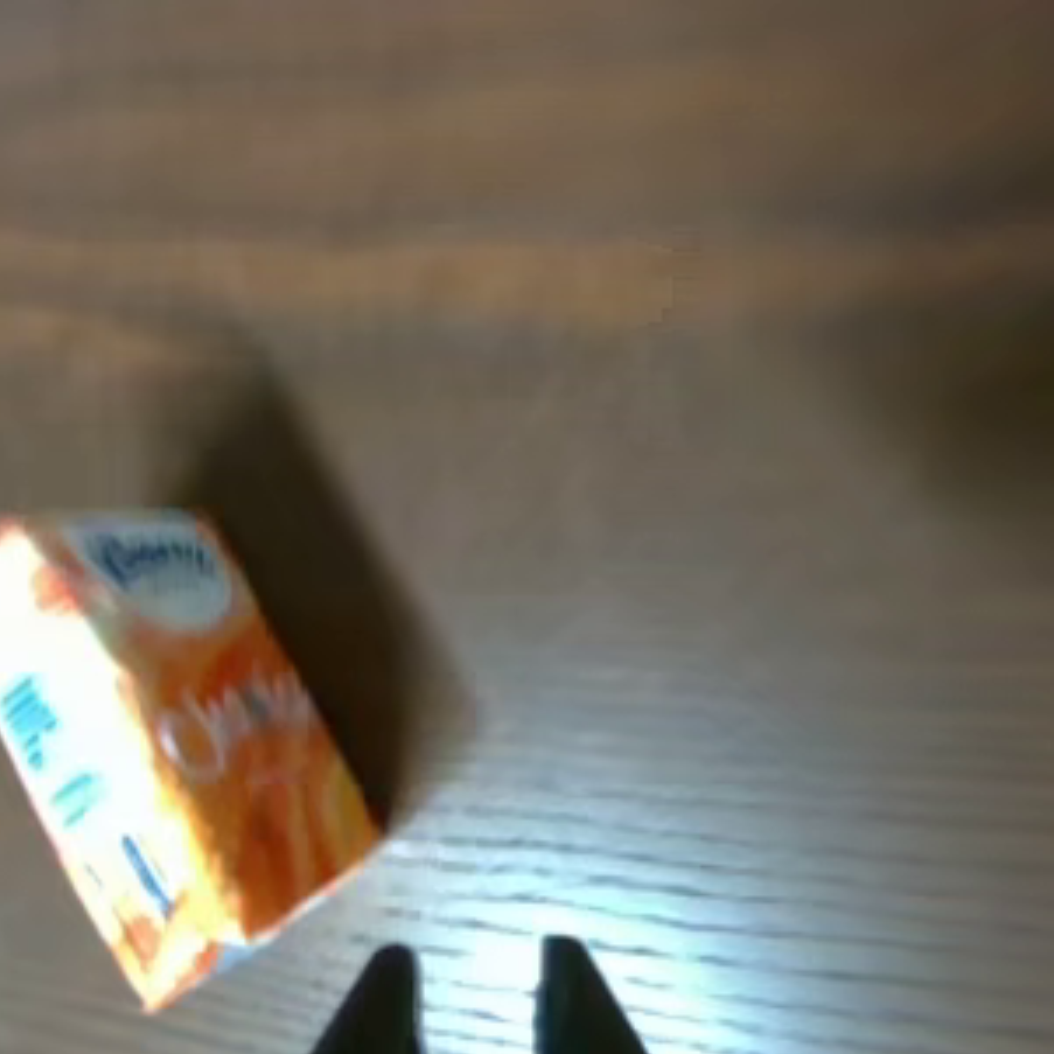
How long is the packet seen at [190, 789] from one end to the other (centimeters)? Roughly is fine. 7
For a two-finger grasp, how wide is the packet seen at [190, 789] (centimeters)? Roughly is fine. 5
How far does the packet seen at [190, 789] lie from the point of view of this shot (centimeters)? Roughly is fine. 17
